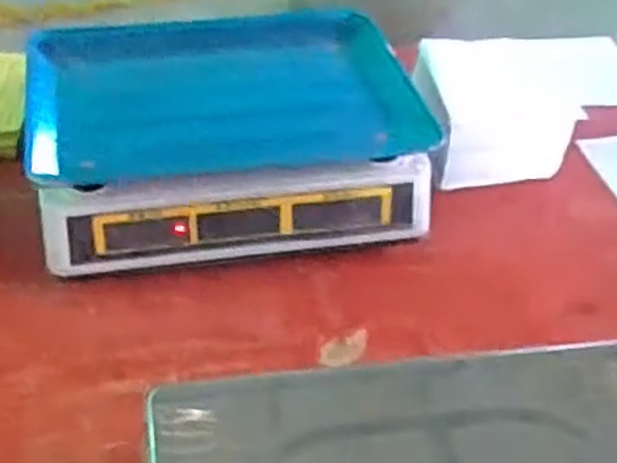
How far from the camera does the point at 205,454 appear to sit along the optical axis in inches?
17.24

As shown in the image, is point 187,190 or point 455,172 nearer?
point 187,190

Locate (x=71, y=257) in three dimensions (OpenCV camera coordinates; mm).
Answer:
(-183, 20, 637)

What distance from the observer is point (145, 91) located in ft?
2.302

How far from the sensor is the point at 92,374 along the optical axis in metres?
0.607

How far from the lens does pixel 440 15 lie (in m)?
2.800

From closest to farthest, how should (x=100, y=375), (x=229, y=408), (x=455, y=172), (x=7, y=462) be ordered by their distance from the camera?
(x=229, y=408) < (x=7, y=462) < (x=100, y=375) < (x=455, y=172)

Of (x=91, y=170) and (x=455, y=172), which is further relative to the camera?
(x=455, y=172)

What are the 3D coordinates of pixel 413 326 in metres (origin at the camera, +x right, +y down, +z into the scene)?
(0.082, 0.074, 0.664)

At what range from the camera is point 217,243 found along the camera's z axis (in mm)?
663

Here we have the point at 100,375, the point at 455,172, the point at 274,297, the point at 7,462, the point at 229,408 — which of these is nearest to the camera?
the point at 229,408

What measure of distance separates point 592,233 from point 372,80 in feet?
0.774

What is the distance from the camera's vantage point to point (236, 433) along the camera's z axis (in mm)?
442

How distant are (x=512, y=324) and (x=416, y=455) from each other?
24.5 cm

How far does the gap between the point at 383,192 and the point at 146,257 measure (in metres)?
0.198

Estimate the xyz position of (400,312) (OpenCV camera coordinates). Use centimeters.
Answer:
(7.3, 6.4, 67.2)

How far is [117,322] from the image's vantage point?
0.645m

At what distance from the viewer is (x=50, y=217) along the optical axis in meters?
0.635

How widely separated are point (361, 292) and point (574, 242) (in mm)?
202

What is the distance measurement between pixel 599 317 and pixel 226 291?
0.964 ft

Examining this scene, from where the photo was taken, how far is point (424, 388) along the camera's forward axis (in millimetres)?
485

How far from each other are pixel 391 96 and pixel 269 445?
0.375m

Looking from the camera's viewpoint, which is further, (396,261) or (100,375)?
(396,261)
